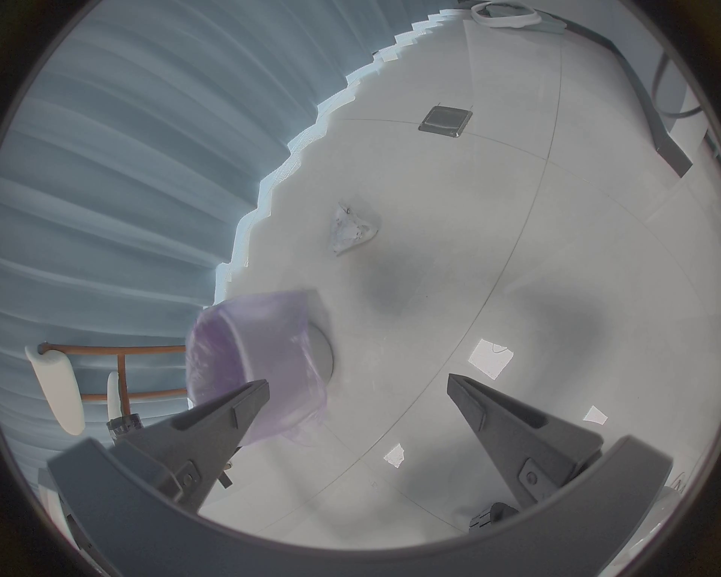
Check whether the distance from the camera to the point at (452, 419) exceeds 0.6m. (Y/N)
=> N
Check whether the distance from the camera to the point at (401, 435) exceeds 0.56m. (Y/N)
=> N
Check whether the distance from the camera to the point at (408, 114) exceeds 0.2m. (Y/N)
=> Y
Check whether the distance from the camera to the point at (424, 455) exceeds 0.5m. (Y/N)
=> N
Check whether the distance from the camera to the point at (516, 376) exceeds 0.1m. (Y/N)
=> Y
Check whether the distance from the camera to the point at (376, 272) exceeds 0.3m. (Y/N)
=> Y
